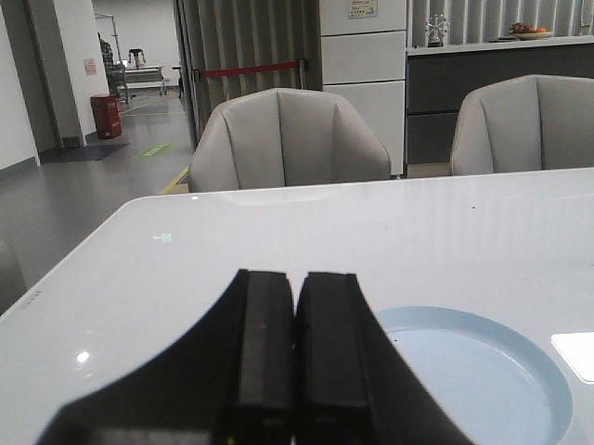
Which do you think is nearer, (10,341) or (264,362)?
(264,362)

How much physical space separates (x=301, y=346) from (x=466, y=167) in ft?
3.199

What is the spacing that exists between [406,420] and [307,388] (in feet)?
0.052

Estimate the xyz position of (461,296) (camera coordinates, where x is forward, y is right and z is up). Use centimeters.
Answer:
(48.8, 17.5, -10.1)

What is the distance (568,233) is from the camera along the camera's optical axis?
24.42 inches

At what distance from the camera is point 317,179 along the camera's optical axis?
1.161m

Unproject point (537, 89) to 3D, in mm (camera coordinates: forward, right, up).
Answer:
(1072, 561, 263)

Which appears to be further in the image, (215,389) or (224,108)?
(224,108)

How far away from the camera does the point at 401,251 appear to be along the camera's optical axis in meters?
0.600

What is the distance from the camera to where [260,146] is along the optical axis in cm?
115.0

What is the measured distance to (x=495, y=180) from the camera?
0.864m

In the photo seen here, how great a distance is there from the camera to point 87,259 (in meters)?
0.650

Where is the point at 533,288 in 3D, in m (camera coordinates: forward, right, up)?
(0.494, 0.253, -0.094)

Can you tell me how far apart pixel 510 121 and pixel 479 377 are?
83.1 cm

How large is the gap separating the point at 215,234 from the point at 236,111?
0.513m

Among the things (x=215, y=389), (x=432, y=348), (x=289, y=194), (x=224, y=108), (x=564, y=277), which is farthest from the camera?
(x=224, y=108)

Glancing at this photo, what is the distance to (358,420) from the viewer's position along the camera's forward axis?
0.227 feet

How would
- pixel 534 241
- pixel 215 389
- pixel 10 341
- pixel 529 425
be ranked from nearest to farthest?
pixel 215 389 → pixel 529 425 → pixel 10 341 → pixel 534 241

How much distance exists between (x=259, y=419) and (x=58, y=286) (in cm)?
58.5

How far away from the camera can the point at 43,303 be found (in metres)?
0.536

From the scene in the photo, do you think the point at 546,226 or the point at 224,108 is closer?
the point at 546,226

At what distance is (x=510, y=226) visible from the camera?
65.4 centimetres

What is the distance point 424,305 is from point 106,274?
1.321ft
